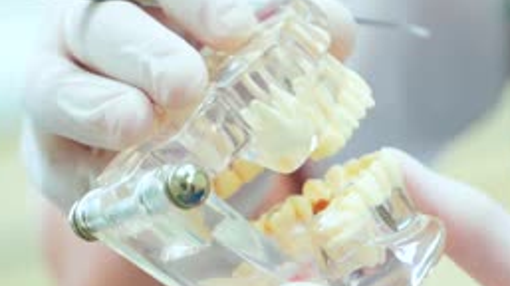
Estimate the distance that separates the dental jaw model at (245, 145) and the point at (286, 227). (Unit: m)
It's about 0.027 meters.
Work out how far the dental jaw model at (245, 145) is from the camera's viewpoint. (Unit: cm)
It's 57.7 centimeters away.
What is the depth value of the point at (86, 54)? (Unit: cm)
Looks like 63.3 centimeters.
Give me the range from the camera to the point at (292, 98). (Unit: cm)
That's 58.0 centimeters.
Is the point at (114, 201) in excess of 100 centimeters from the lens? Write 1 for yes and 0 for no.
0
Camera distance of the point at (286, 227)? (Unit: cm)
Roughly 57.9 centimeters from the viewpoint.
